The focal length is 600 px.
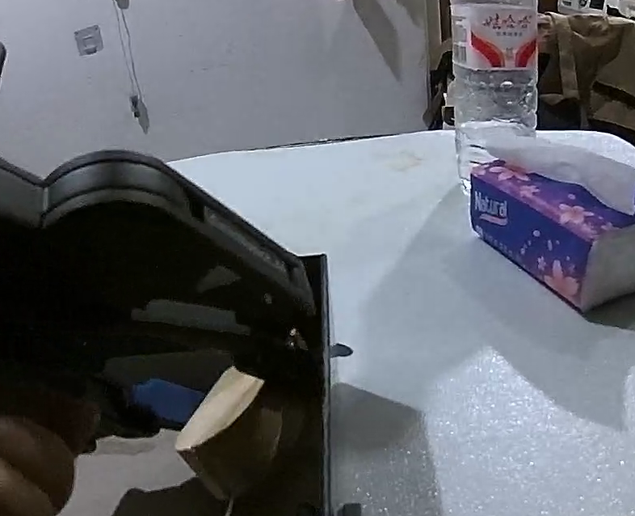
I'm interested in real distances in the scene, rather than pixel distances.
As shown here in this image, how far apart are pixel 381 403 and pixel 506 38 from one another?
29.1 cm

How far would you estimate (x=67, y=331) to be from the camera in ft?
0.493

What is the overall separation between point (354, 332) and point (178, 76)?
976 millimetres

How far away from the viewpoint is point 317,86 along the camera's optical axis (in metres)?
1.174

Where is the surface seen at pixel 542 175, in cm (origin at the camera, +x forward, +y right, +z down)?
(35.1, 13.6, -5.4)

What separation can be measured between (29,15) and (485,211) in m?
1.098

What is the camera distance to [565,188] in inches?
13.16

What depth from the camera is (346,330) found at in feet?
1.075

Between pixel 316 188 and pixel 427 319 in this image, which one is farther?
pixel 316 188

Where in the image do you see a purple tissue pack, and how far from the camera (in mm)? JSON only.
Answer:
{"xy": [574, 233], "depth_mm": 304}

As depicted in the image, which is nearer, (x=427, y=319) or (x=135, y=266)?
(x=135, y=266)

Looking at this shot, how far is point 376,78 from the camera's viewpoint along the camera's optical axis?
116.4 cm

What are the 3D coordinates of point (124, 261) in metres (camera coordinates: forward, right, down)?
(0.143, -0.047, 0.000)

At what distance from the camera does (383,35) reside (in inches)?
44.26

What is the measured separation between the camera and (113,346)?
0.520 feet

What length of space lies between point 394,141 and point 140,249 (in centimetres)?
50.4

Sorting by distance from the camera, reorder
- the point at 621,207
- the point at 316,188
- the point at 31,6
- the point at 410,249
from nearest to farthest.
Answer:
the point at 621,207 < the point at 410,249 < the point at 316,188 < the point at 31,6

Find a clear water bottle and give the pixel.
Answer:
(493, 52)

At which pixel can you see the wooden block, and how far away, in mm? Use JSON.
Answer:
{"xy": [225, 432], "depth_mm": 196}

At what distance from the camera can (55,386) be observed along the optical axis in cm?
15.7

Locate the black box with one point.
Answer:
(324, 374)

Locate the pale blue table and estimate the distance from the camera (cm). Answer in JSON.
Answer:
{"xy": [561, 422], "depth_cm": 24.5}
